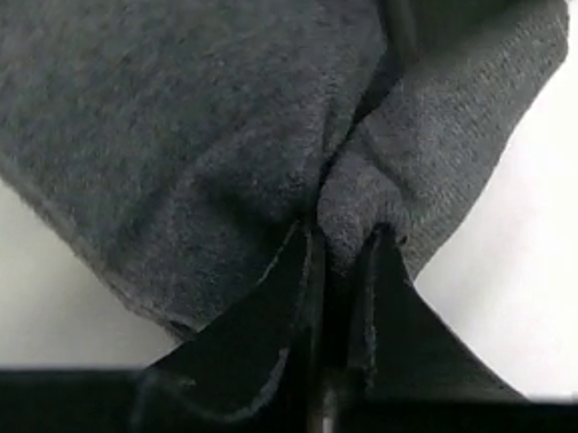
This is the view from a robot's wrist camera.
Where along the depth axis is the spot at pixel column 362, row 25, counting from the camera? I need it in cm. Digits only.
15

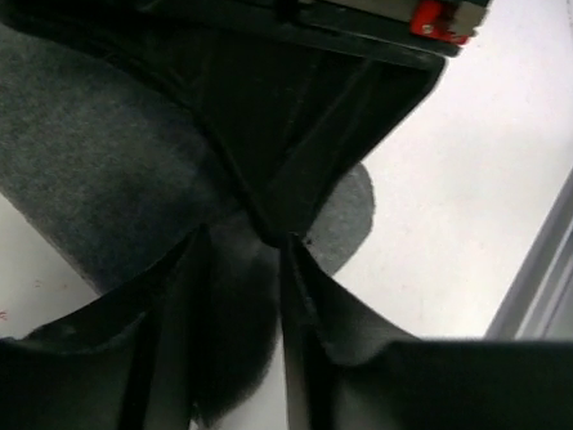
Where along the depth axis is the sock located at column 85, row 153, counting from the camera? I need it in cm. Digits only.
13

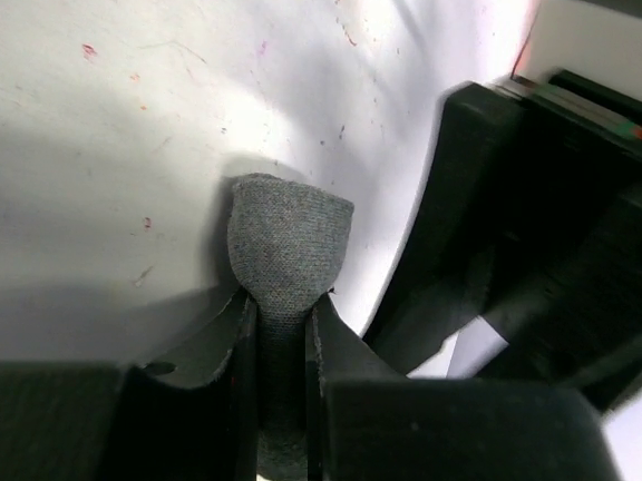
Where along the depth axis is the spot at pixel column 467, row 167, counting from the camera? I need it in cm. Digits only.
11

